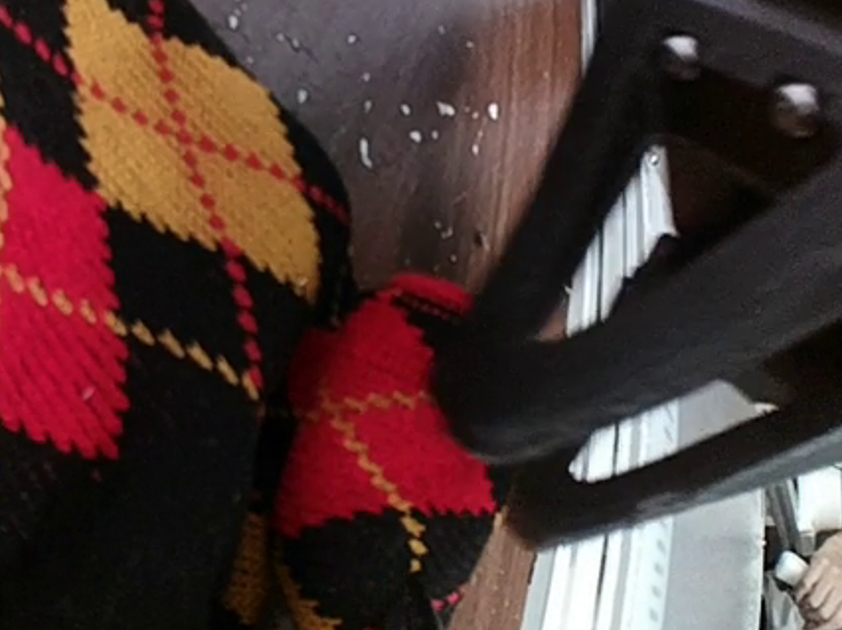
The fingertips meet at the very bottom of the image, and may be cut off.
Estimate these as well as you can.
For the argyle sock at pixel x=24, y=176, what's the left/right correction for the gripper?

left: 4.0 cm

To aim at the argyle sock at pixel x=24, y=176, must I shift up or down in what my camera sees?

up

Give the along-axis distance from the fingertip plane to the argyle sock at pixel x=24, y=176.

1.0 cm

